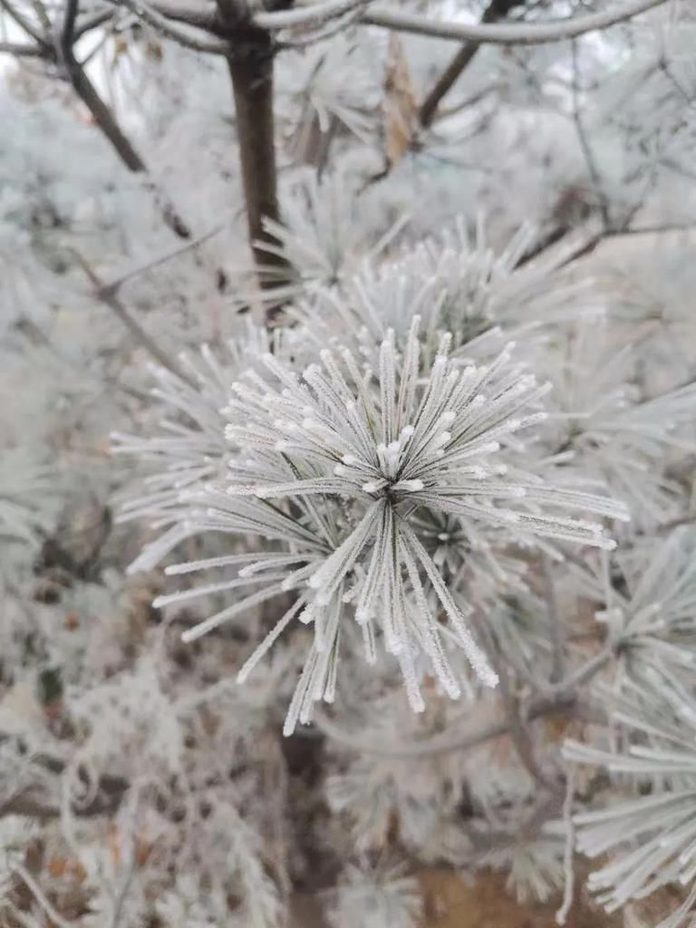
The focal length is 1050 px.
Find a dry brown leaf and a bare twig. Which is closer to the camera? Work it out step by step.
Dry brown leaf: pixel (398, 104), depth ≈ 81.2 cm
Bare twig: pixel (585, 144), depth ≈ 90.6 cm
Comparison: 81.2 < 90.6
Answer: dry brown leaf
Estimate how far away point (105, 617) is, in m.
1.076
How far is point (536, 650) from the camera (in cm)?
81.9
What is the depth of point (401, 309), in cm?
67.5
